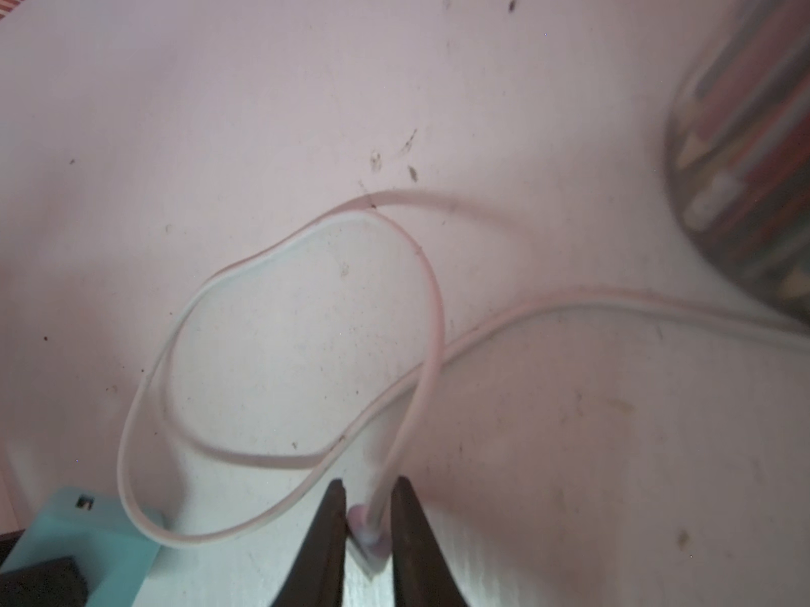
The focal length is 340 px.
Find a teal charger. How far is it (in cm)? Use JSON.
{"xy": [82, 525], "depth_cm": 12.3}
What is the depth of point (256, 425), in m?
0.127
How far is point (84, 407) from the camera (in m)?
0.167
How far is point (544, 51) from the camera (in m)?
0.098
